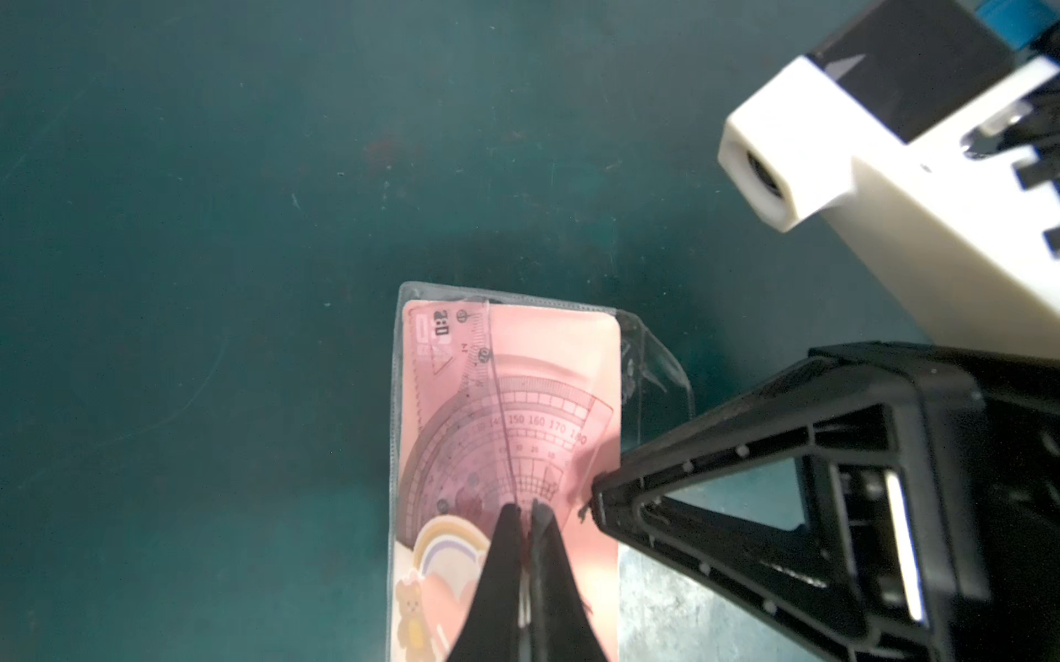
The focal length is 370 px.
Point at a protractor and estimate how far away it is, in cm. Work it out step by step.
Location: (550, 417)
Edges: (419, 434), (569, 500)
Size in the image = sqrt((569 - 419)^2 + (500 - 434)^2) = 164 px
True size ≈ 4.7 cm
Depth = focal length * true size / size in the image = 370 * 4.7 / 164 = 10.6 cm
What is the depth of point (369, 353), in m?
0.153
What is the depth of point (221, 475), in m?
0.142
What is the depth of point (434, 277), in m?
0.159
